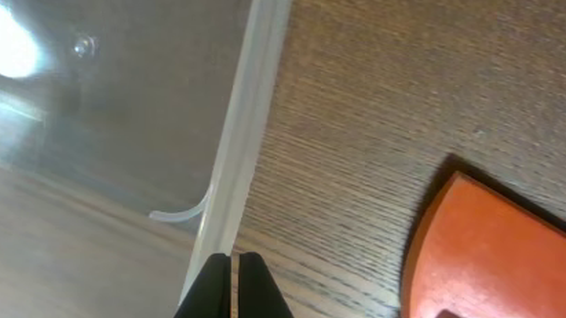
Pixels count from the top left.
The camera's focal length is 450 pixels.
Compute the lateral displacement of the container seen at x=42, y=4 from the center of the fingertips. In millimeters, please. Left by 88 millimeters.
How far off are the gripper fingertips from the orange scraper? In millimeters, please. ~149 millimeters.
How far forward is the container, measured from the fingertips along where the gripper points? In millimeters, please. ~137 millimeters.
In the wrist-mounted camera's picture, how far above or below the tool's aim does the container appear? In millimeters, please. Up by 30 millimeters.
